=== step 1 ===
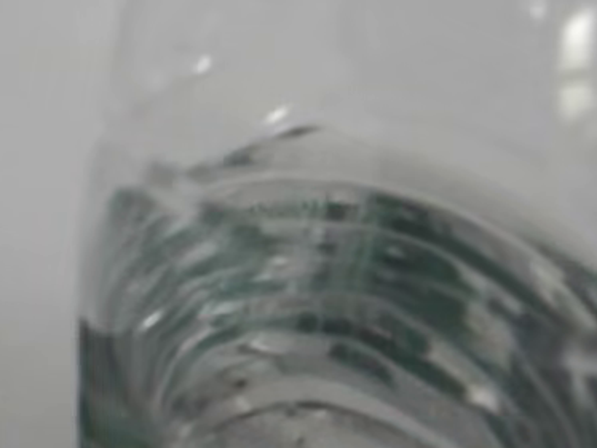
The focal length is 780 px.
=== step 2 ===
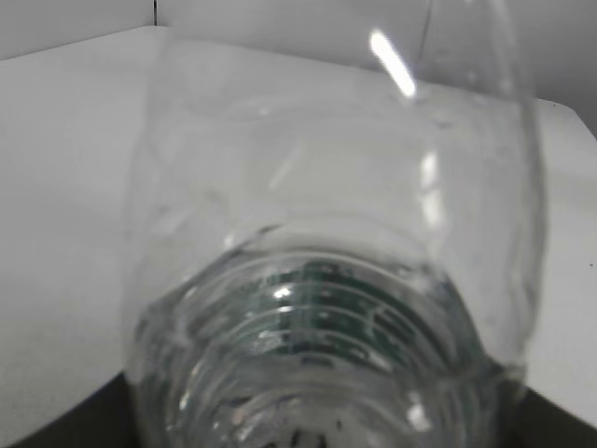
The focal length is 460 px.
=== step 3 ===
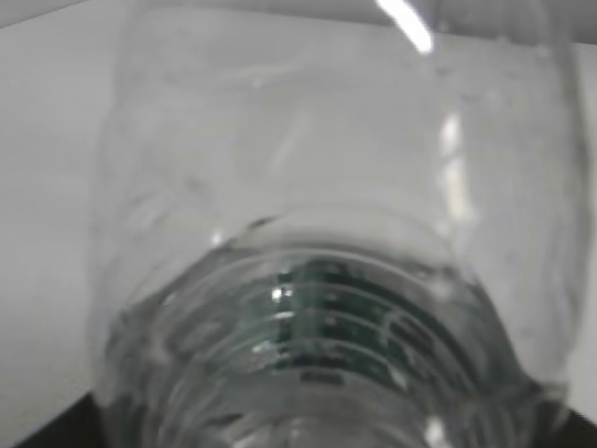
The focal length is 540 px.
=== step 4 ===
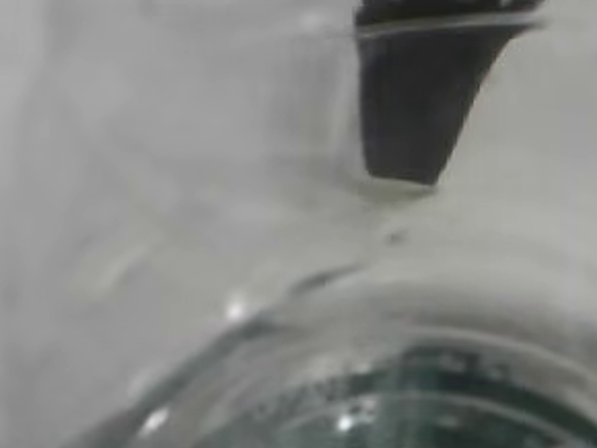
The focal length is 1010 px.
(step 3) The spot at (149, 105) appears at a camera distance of 36.2 centimetres.
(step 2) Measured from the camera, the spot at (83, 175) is 28.8 centimetres away.
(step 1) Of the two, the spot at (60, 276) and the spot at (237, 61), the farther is the spot at (237, 61).
